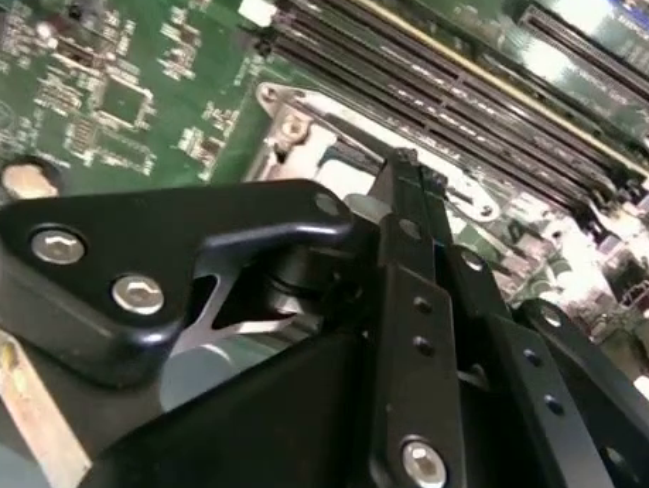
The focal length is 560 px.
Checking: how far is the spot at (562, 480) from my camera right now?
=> It's 6.6 centimeters away.
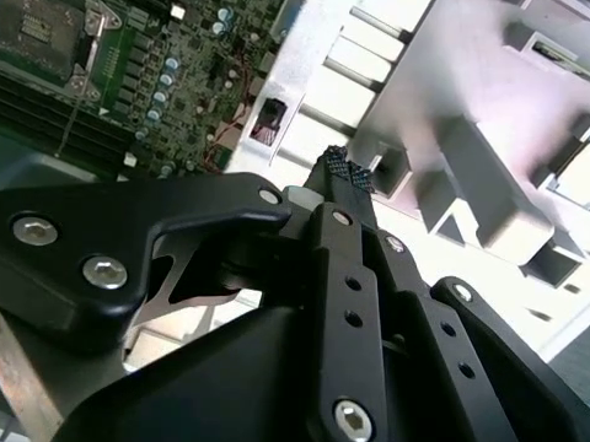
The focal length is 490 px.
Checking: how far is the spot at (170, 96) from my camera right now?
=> It's 34.7 centimeters away.
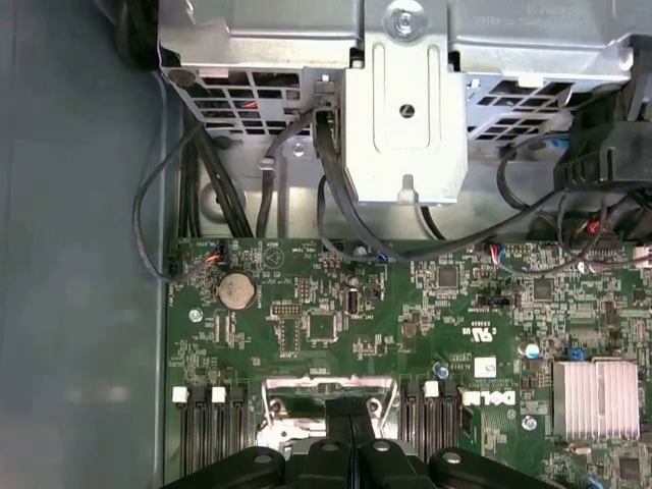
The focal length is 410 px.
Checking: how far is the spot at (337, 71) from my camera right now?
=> It's 16.3 centimeters away.
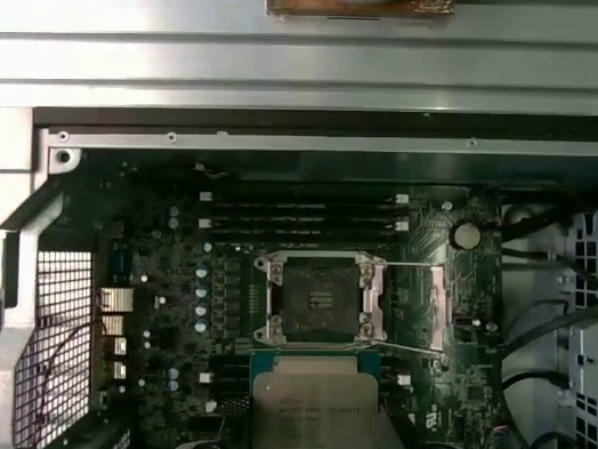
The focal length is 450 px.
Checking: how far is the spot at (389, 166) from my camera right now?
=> It's 30.0 centimeters away.
